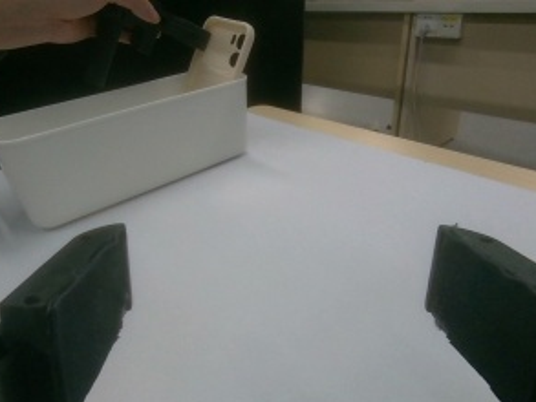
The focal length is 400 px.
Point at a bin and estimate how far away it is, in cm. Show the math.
Position in the image: (130, 156)
Edge pixels: (7, 177), (245, 119)
Span in pixels = sqrt((245 - 7)^2 + (177 - 119)^2) = 245 px
Actual span: about 25.8 cm
Distance = focal length * actual span / span in pixels = 400 * 25.8 / 245 = 42.1 cm
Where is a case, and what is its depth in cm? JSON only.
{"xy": [225, 42], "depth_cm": 48.2}
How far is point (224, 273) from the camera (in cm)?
31.1
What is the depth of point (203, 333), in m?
0.260
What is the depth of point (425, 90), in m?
1.648
